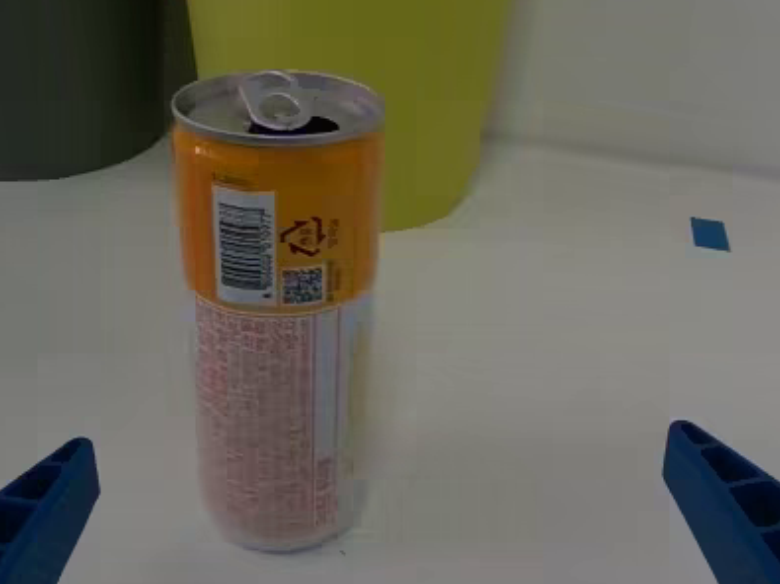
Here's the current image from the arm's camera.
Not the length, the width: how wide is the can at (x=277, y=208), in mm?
Best guess: 45 millimeters.

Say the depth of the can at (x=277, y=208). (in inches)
It's about 6.8 inches away.

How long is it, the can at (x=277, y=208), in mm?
About 137 millimeters.

